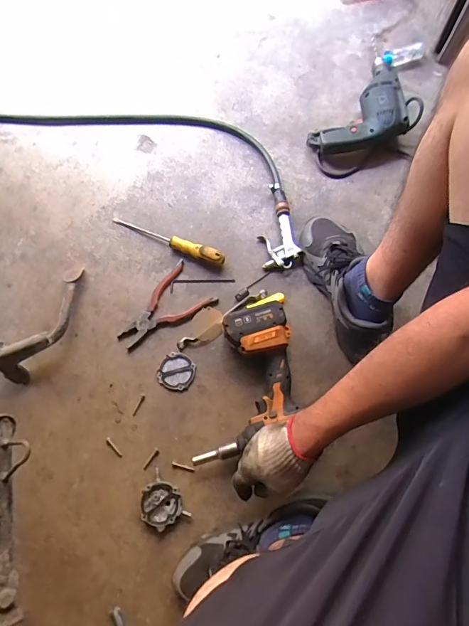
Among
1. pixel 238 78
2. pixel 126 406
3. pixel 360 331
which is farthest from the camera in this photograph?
pixel 238 78

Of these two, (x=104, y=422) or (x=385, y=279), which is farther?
(x=104, y=422)

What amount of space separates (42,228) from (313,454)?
0.70m

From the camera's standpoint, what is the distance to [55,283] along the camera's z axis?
31.41 inches

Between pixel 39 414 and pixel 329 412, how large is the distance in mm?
532

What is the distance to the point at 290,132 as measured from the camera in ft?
3.02

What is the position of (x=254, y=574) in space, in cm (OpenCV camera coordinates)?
(1.5, 19.0, 29.0)

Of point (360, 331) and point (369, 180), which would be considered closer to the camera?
point (360, 331)

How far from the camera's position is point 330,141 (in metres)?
0.84

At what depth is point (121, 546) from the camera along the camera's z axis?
0.65 metres

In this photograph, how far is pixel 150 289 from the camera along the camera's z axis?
0.80 meters

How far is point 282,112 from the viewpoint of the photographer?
36.97 inches

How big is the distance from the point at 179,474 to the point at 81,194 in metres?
0.61

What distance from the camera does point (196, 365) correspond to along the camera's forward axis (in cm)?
73.6

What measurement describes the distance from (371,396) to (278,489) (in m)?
0.18

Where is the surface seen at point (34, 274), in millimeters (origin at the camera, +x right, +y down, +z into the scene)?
(-403, -77, 806)

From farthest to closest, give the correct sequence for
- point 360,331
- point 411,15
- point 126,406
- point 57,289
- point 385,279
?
point 411,15 → point 57,289 → point 126,406 → point 360,331 → point 385,279

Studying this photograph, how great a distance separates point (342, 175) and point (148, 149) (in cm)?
43.7

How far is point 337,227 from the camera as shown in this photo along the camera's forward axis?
30.38 inches

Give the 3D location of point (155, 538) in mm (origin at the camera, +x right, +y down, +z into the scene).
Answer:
(-128, 366, 651)

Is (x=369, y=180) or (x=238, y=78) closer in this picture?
(x=369, y=180)

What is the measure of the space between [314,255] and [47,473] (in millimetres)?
612

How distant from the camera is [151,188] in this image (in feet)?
2.84
